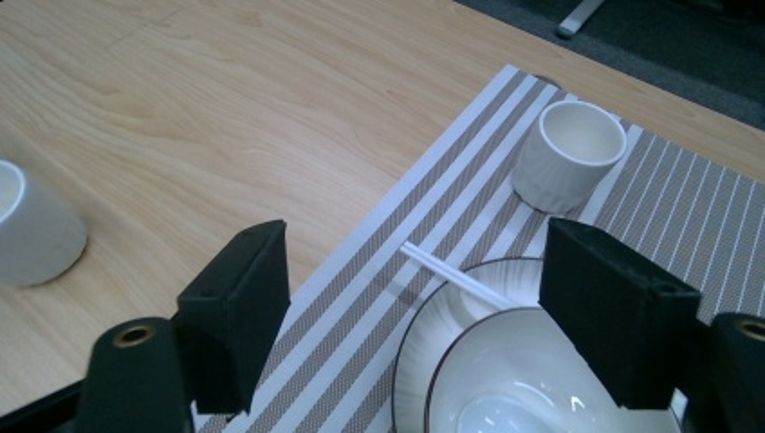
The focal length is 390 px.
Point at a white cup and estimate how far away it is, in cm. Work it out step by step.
Location: (590, 130)
Edges: (525, 201), (602, 111)
Apparent size = sqrt((602 - 525)^2 + (201 - 111)^2) = 118 px
Actual size: about 8.8 cm
Distance from the camera = focal length * actual size / apparent size = 390 * 8.8 / 118 = 29.1 cm
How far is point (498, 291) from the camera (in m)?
0.268
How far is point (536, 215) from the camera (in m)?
0.325
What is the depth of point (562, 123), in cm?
30.8
